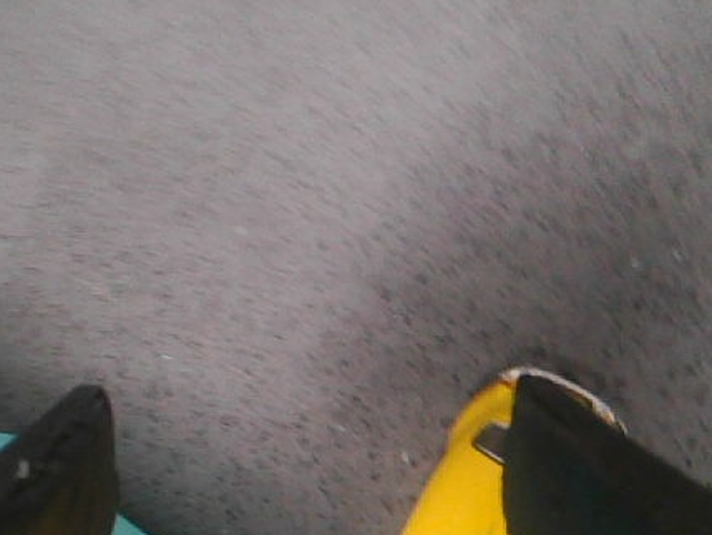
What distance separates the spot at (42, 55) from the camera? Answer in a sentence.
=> The spot at (42, 55) sits 39.1cm from the camera.
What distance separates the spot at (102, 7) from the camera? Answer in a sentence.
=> The spot at (102, 7) sits 38.1cm from the camera.
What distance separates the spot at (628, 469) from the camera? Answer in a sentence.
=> The spot at (628, 469) sits 9.2cm from the camera.
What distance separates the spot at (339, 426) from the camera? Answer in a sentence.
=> The spot at (339, 426) sits 28.1cm from the camera.
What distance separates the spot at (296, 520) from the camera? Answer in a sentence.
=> The spot at (296, 520) sits 27.9cm from the camera.
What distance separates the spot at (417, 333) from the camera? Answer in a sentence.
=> The spot at (417, 333) sits 27.6cm from the camera.
